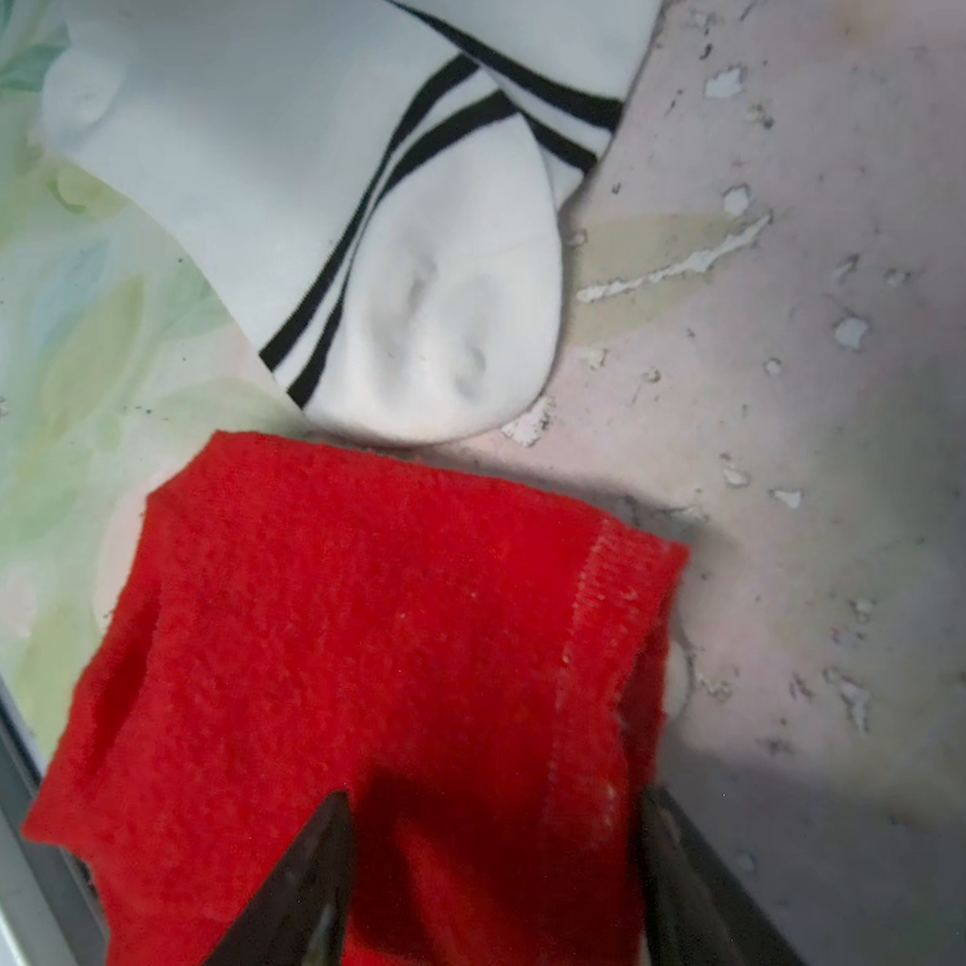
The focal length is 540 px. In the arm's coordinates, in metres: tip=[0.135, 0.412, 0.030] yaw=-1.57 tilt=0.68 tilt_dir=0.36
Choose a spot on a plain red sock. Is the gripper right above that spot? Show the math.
Plain red sock: pixel (353, 636)
Spot straight below the gripper: (482, 809)
Gap right in the picture ≈ -0.025 m
Gap up in the picture ≈ 0.027 m
Picture right, in the arm's axes = (cos(yaw), sin(yaw)) = (cos(-1.57), sin(-1.57)) = (0.001, -1.000)
Picture up, in the arm's axes = (-sin(yaw), cos(yaw)) = (1.000, 0.001)
Move = gap right × picture right + gap up × picture up = -0.025 × (0.001, -1.000) + 0.027 × (1.000, 0.001) = (0.027, 0.025) m
Target = tip + move = (0.135, 0.412) + (0.027, 0.025) = (0.162, 0.437) m
Distance to move = √(0.027² + 0.025²) = 0.037 m
Lined up (within 0.02 m)? 0.037 ≥ 0.02, so no
